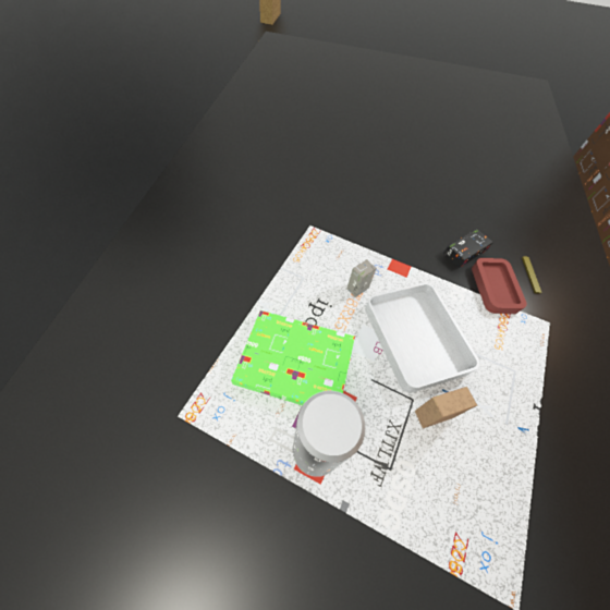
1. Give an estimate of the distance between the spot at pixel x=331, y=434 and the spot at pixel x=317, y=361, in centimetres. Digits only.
15.8
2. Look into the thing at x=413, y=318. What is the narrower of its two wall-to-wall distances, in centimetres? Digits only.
9.6
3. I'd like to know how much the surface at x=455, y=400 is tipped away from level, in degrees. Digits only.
0
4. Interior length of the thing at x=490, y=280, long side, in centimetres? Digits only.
7.4
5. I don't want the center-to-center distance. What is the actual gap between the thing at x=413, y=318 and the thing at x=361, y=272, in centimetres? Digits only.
1.8
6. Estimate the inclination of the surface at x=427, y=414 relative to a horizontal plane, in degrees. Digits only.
90
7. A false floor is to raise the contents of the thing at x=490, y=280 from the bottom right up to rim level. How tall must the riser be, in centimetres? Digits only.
0.8
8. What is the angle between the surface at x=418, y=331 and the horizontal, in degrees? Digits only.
0
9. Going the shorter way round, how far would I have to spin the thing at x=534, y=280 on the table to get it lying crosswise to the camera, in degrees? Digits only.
86
